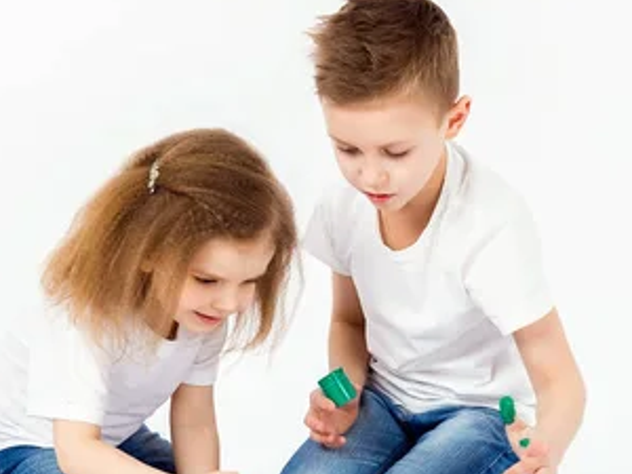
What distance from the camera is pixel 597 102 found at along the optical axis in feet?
13.4

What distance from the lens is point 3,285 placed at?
12.8 feet

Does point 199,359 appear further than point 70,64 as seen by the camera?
No

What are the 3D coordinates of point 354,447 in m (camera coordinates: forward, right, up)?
(2.92, 0.06, -0.33)

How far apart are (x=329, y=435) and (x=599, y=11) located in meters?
1.55

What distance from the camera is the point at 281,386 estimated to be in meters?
3.64

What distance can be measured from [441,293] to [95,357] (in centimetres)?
55

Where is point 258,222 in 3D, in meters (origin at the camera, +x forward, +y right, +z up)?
(2.58, -0.08, 0.02)

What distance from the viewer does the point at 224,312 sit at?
8.61 ft

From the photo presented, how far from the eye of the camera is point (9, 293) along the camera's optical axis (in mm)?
3887

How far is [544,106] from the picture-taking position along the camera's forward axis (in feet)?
13.3

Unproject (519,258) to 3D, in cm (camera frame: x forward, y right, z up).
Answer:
(279, 30, -3)

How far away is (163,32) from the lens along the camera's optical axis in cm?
407

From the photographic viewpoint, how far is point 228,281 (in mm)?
2589

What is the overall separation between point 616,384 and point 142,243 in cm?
136

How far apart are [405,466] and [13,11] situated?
1737mm

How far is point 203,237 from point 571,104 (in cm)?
168

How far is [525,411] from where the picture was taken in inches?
116

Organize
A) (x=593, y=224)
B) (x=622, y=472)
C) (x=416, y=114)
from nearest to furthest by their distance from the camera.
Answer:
(x=416, y=114) < (x=622, y=472) < (x=593, y=224)

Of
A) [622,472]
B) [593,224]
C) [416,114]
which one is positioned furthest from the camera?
[593,224]

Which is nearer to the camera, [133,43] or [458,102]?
[458,102]

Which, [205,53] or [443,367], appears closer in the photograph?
[443,367]

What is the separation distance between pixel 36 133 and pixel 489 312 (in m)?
1.55
